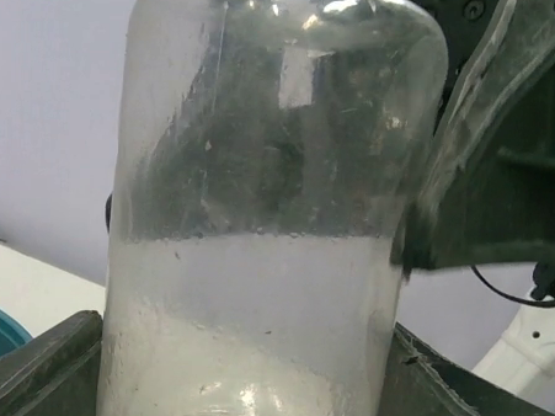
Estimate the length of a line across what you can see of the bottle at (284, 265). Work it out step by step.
Physical size ≈ 6.0 cm
Endpoints: (109, 249), (400, 277)
Size in the image = √((400 - 109)² + (277 - 249)²) = 292 px
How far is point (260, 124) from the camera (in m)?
0.093
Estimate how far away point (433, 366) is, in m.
0.101
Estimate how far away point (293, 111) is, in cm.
9.3
